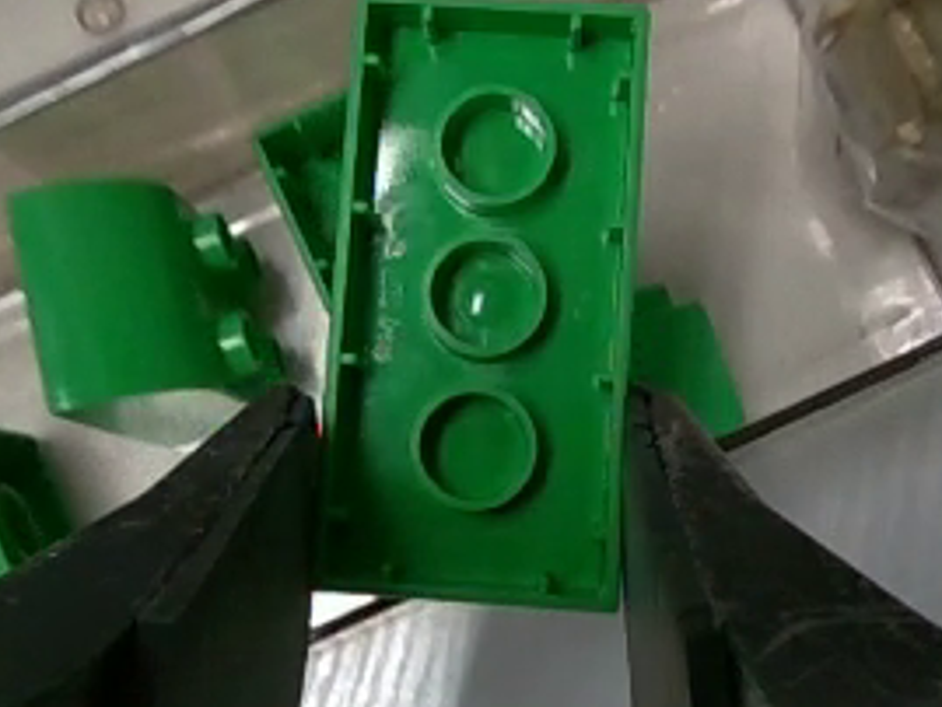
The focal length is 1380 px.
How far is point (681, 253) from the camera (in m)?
0.228
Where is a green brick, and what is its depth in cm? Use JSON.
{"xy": [488, 239], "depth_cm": 14.5}
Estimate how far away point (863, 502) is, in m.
0.219
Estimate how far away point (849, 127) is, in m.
0.204
